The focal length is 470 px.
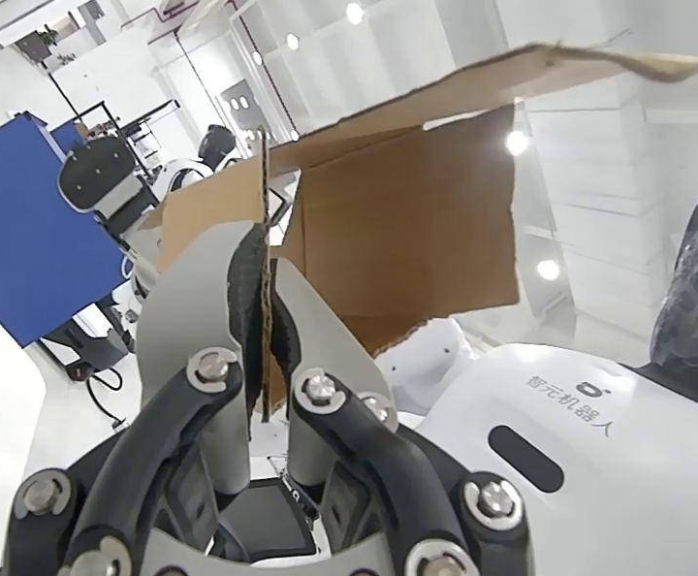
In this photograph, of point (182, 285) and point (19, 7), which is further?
point (19, 7)

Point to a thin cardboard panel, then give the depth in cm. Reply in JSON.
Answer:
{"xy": [267, 286], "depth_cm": 11.7}

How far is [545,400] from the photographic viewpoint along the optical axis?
42.1 centimetres

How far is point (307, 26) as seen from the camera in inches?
243.22

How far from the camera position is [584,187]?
14.421 ft

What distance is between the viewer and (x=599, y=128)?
398.0cm

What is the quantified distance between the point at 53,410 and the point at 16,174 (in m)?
1.311

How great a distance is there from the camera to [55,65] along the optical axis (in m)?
5.567

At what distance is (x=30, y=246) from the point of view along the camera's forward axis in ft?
4.398

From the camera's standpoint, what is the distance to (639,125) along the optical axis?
388.7cm

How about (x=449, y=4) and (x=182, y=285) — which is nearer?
(x=182, y=285)

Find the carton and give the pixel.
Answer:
(405, 219)

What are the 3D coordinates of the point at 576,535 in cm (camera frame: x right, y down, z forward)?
(16.0, 17.6, 35.9)

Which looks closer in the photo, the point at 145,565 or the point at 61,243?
the point at 145,565

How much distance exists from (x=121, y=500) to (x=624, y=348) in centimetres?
578.5

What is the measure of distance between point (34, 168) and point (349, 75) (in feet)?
18.025

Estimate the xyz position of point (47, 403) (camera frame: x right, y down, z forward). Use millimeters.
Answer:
(-1449, 571, 2037)

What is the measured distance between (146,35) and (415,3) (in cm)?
378.7

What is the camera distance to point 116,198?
320mm
